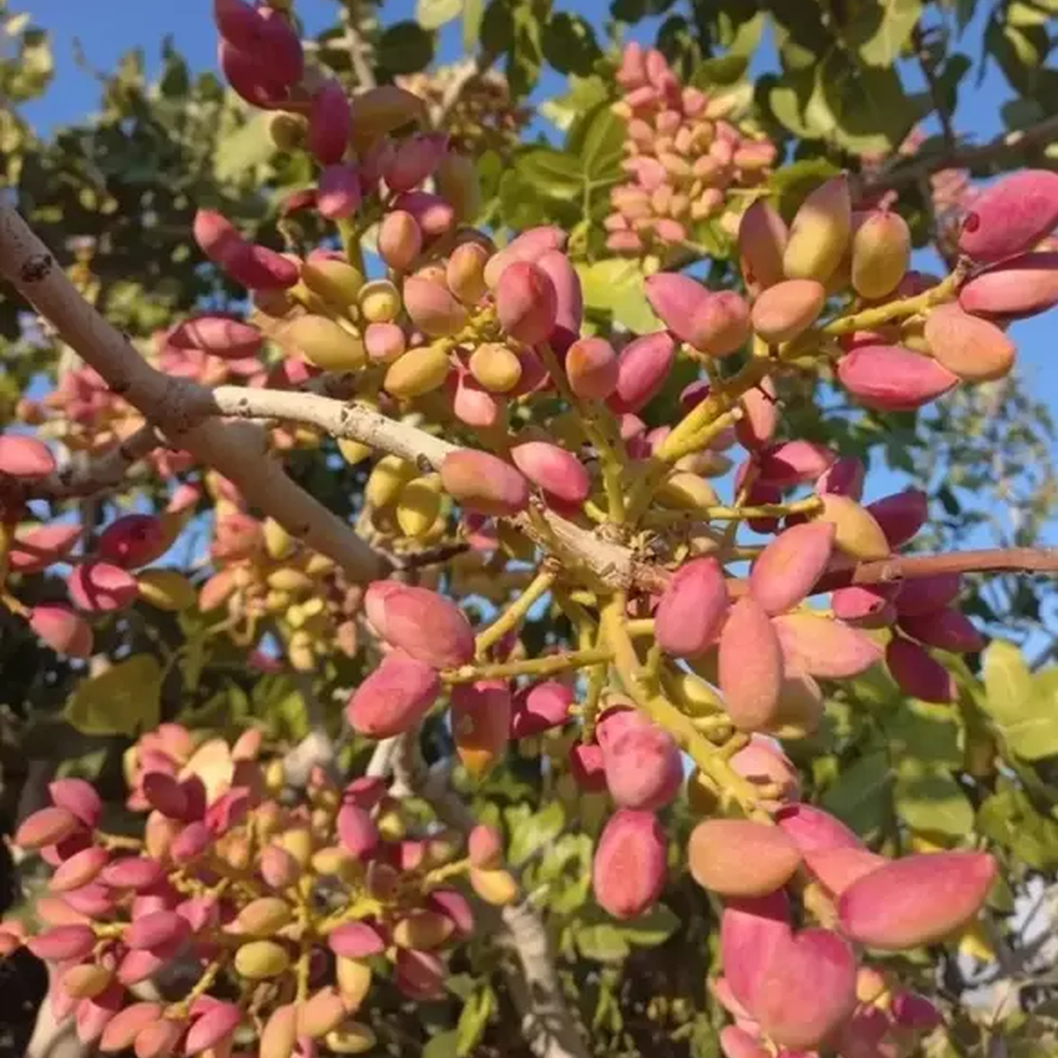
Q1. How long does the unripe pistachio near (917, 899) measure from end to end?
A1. Physically, the unripe pistachio near (917, 899) is about 28mm in length.

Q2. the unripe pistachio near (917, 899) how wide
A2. The real-world width of the unripe pistachio near (917, 899) is close to 15mm.

